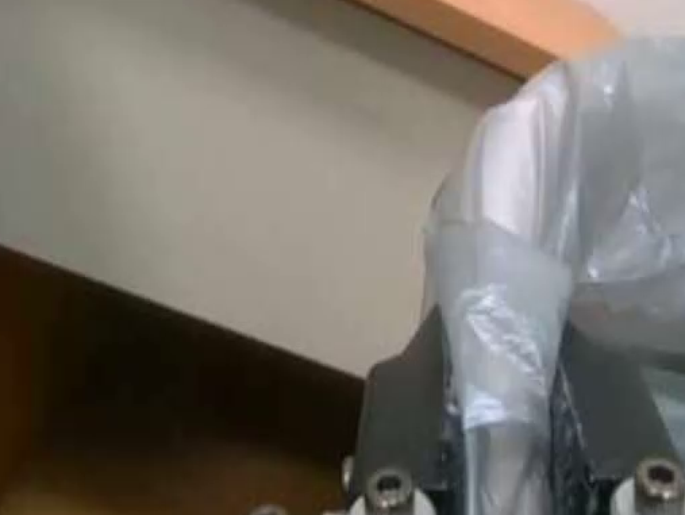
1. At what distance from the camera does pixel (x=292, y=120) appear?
13.3 in
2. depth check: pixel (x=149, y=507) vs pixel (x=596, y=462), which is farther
pixel (x=149, y=507)
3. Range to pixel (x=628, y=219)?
6.2 in
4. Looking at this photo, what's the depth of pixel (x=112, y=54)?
13.2 in
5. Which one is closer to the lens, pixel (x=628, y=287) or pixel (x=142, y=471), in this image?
pixel (x=628, y=287)
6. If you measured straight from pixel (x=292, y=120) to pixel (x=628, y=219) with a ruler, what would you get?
8.2 in
